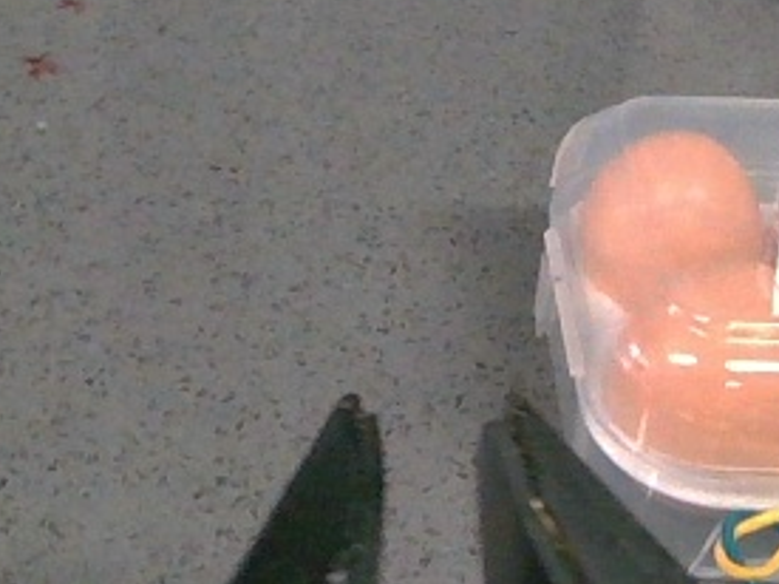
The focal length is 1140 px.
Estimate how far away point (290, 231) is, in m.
0.323
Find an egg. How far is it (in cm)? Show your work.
Pixel: (672, 208)
Edge pixels: (580, 251), (745, 175)
Span in the image = sqrt((745 - 580)^2 + (251 - 175)^2) = 182 px
Actual span ≈ 4.2 cm
Depth = focal length * actual span / span in the image = 1140 * 4.2 / 182 = 26.3 cm
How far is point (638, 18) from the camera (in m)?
0.448
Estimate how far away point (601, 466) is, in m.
0.223
